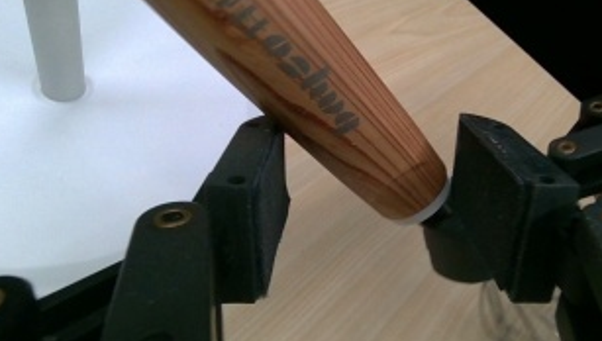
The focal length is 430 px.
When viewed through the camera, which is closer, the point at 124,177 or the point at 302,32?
the point at 302,32

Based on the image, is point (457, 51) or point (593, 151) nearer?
point (593, 151)

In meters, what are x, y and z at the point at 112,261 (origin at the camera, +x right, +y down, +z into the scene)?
(-0.078, 0.038, 0.187)

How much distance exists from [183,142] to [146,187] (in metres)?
0.031

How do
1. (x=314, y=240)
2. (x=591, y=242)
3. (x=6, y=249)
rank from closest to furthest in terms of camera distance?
(x=591, y=242), (x=6, y=249), (x=314, y=240)

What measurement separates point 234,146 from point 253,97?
0.012m

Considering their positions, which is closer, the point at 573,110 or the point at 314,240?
the point at 314,240

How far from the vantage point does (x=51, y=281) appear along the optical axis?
0.176 metres

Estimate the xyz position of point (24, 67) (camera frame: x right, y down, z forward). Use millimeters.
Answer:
(-135, -51, 220)

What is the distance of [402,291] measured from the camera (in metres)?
0.232

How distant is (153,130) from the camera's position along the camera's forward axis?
0.737ft

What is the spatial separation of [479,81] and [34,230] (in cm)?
33.5

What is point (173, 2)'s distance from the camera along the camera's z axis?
8.9 centimetres

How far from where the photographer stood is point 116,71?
0.236 metres

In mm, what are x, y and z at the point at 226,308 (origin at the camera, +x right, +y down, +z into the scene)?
(-33, 62, 201)

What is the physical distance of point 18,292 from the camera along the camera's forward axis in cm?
6.5

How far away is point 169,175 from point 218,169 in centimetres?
14.1

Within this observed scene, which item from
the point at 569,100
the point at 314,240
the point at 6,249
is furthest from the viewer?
the point at 569,100

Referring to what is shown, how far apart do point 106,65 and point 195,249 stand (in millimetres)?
203

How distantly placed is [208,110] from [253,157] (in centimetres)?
16.3

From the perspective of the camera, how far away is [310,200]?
24.4cm

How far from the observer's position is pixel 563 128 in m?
0.366

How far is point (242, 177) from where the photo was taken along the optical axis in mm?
80
